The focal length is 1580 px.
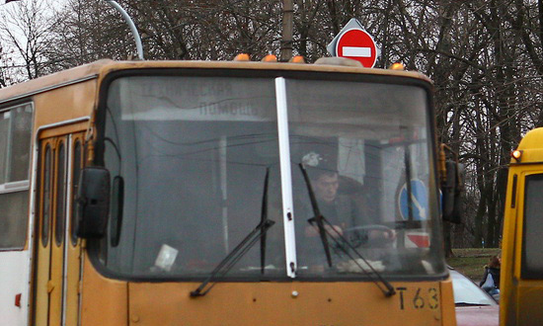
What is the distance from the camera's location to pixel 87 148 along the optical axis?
882 centimetres

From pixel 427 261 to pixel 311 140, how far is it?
3.16 feet

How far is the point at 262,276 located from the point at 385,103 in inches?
53.0

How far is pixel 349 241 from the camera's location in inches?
350

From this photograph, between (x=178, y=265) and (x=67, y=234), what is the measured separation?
80cm

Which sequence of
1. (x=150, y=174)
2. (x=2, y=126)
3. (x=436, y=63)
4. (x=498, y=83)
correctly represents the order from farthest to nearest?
1. (x=436, y=63)
2. (x=498, y=83)
3. (x=2, y=126)
4. (x=150, y=174)

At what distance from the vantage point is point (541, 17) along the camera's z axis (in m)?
32.2

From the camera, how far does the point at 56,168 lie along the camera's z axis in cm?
932

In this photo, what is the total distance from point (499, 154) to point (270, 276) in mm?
26097

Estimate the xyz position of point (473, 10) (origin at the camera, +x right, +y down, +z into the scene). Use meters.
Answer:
(3.93, -2.97, 31.35)

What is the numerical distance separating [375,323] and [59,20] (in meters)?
44.1

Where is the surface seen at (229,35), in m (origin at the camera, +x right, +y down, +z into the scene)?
(-1.04, -3.16, 39.29)

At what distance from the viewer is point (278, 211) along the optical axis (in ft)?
28.7

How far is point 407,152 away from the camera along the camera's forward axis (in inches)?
363

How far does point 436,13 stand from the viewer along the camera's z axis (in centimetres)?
3507

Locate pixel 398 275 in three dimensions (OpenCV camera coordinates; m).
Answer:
(0.71, 0.63, 8.94)

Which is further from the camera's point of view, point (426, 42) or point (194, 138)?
point (426, 42)

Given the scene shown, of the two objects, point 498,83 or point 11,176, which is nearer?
point 11,176

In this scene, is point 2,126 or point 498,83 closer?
point 2,126

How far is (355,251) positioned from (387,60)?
28510mm

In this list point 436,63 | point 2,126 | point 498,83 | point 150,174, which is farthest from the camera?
point 436,63

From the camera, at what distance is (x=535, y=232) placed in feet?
38.9

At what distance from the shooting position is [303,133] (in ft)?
29.5
